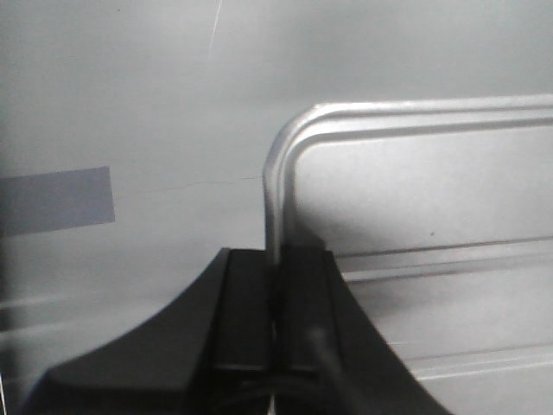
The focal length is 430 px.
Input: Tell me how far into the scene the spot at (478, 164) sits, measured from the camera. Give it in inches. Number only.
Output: 5.1
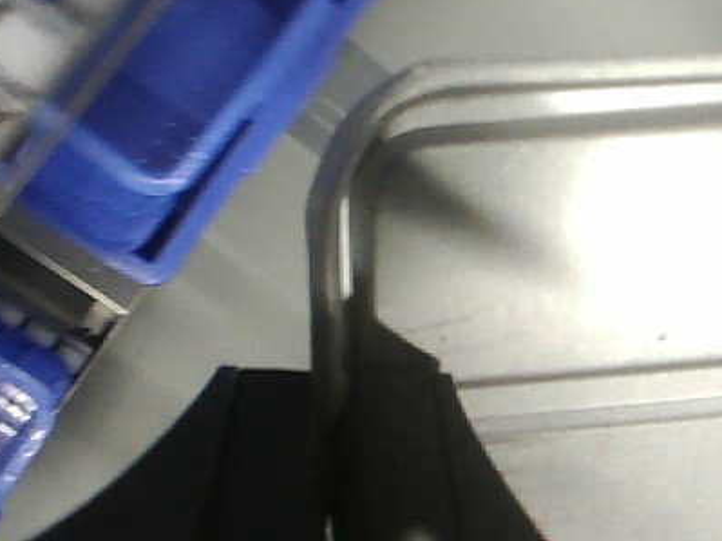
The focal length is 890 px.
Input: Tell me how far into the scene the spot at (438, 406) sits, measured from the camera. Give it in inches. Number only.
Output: 4.1
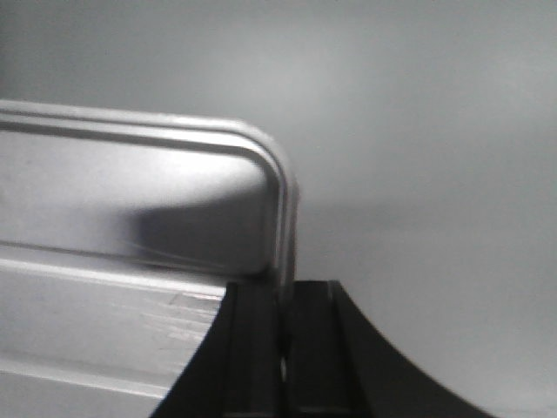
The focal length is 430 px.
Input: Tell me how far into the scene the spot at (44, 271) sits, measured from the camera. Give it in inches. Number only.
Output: 5.7
